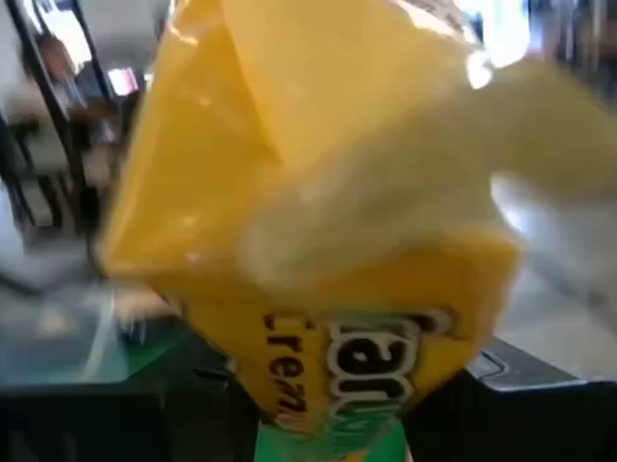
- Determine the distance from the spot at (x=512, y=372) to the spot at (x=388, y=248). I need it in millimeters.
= 29
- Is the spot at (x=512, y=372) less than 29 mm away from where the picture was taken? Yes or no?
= no
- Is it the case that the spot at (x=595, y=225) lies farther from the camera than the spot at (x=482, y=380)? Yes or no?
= yes
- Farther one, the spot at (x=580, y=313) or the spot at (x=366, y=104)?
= spot at (x=580, y=313)
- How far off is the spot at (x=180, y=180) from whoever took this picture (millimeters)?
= 54
